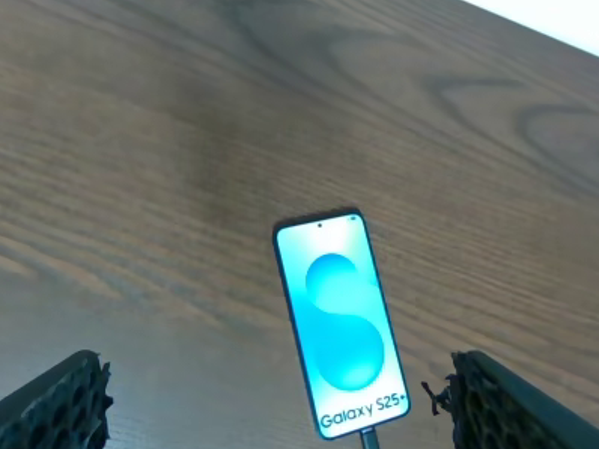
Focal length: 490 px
Input: How far should you strafe to line up with the phone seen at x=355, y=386? A rough figure will do. Tell me briefly.
Output: Around 6 centimetres right.
Input: on the wrist cam picture how far up or down is the phone from where the fingers aim
A rough figure will do. Answer in a sentence.
Output: Moving 20 centimetres down aligns it.
Input: How far forward, along the gripper's axis, is the phone from the tips of the jaws? A rough figure will do. Tell me briefly.
Output: 19 centimetres in the pointing direction.
